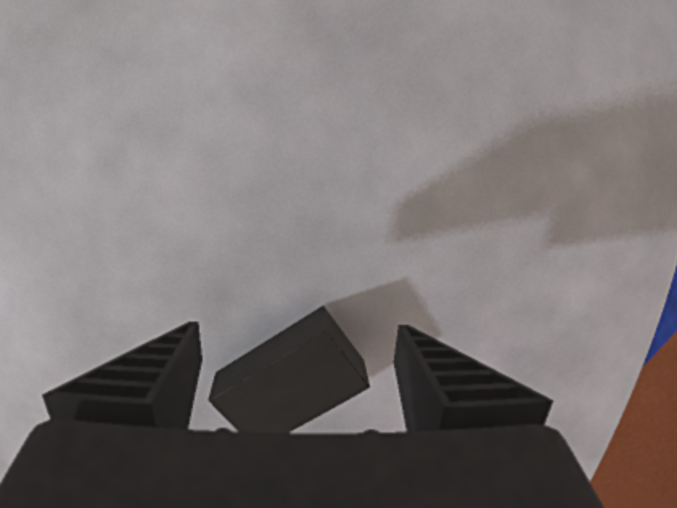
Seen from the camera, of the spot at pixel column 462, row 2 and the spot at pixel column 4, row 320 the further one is the spot at pixel column 4, row 320.
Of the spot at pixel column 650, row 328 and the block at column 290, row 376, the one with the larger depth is the spot at pixel column 650, row 328.
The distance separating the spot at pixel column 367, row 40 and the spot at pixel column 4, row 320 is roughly 22.7 cm.
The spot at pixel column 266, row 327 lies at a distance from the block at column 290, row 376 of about 3.0 cm.
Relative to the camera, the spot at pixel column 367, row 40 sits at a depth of 18.7 cm.
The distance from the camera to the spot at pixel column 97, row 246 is 20.5 cm.
